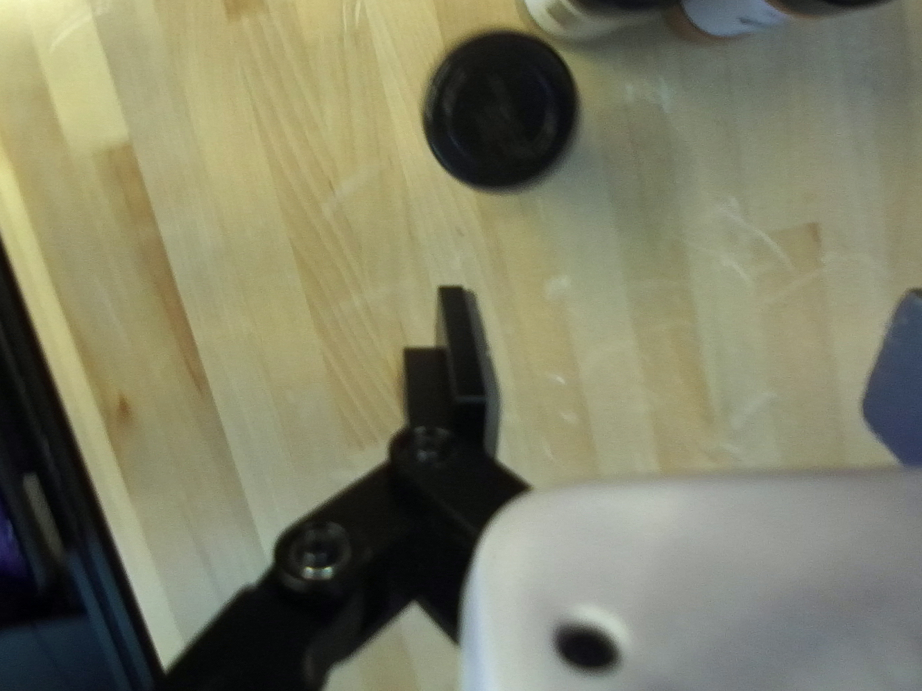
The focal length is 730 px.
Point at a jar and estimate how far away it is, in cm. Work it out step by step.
Position in the image: (500, 113)
Endpoints: (500, 30), (500, 190)
Span in pixels = 190 − 30 = 160 px
Physical span ≈ 4.4 cm
Depth = focal length × physical span ÷ span in pixels = 730 × 4.4 ÷ 160 = 20.1 cm
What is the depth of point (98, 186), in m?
0.33
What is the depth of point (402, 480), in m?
0.11
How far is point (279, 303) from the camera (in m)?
0.33
